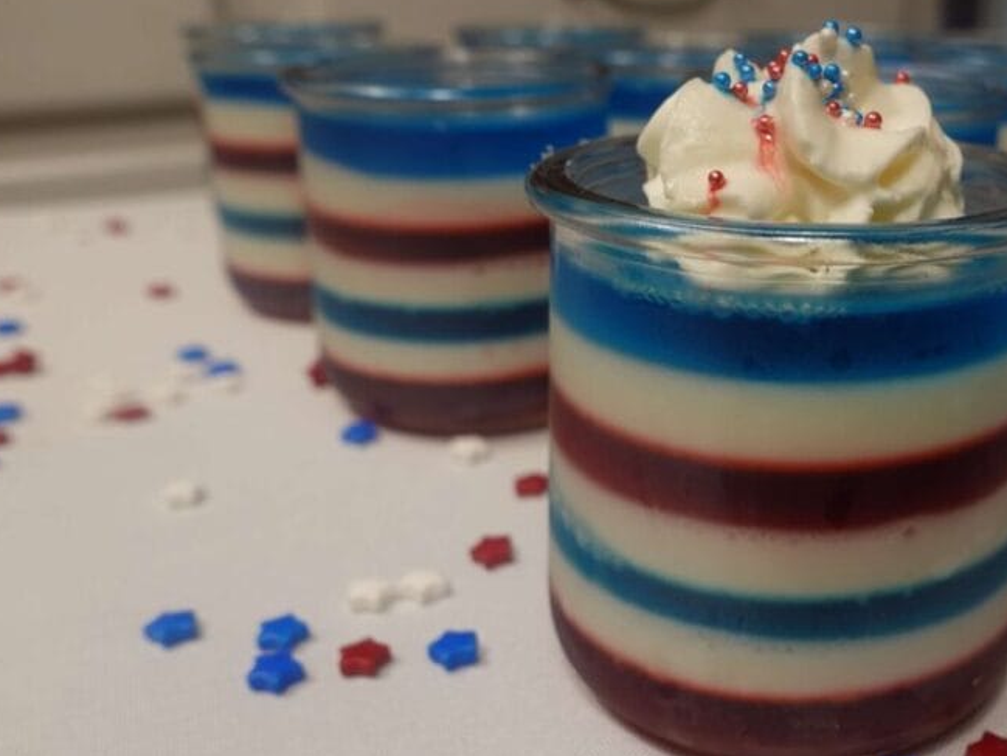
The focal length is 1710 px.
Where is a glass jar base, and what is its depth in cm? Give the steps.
Location: (788, 721)
Endpoints: (595, 694), (989, 700)
Span in pixels = sqrt((989 - 595)^2 + (700 - 694)^2) = 394 px
Actual span: about 5.7 cm
Distance = focal length * actual span / span in pixels = 1710 * 5.7 / 394 = 24.7 cm
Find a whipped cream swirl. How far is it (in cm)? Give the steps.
Location: (801, 143)
Endpoints: (638, 137), (956, 146)
Span in pixels = sqrt((956 - 638)^2 + (146 - 137)^2) = 318 px
Actual span: about 4.5 cm
Distance = focal length * actual span / span in pixels = 1710 * 4.5 / 318 = 24.2 cm
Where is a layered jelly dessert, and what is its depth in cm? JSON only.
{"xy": [798, 412], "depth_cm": 22.6}
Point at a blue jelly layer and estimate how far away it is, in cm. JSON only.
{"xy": [801, 326], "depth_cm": 22.2}
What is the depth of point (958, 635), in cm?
24.8
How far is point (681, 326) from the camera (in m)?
0.227
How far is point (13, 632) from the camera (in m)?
0.281
